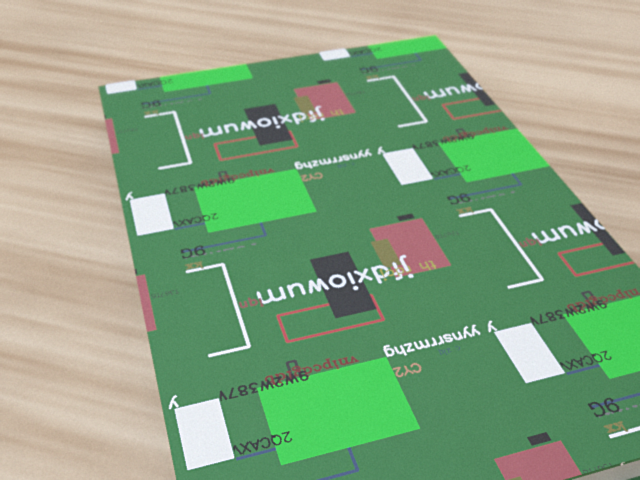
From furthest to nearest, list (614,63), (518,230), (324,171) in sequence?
(614,63) > (324,171) > (518,230)

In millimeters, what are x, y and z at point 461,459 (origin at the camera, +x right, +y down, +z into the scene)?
(29, 45, 167)

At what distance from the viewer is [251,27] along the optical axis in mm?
337

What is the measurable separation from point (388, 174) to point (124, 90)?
0.320ft

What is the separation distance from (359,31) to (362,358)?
184 mm

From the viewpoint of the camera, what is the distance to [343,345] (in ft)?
0.624

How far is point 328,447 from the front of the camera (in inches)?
6.67

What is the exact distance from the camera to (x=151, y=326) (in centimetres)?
19.5

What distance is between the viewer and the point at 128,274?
227 mm

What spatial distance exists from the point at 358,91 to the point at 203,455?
14.6cm

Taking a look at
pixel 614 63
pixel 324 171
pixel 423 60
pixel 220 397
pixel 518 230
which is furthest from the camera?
pixel 614 63

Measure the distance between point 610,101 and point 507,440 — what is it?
0.166 meters

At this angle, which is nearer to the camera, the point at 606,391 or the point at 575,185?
the point at 606,391

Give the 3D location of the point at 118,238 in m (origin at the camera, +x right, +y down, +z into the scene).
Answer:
(-0.058, 0.000, 0.238)

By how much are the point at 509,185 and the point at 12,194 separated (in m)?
0.150

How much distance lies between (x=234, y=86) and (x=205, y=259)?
0.282 ft

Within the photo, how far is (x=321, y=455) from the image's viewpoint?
168 mm

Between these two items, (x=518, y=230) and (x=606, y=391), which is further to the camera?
(x=518, y=230)

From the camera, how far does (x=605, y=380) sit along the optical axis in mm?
182

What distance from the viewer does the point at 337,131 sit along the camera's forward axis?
25.7 centimetres

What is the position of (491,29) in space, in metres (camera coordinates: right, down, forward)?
(0.070, -0.085, 0.335)

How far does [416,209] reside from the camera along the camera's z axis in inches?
8.96

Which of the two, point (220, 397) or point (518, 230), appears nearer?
point (220, 397)
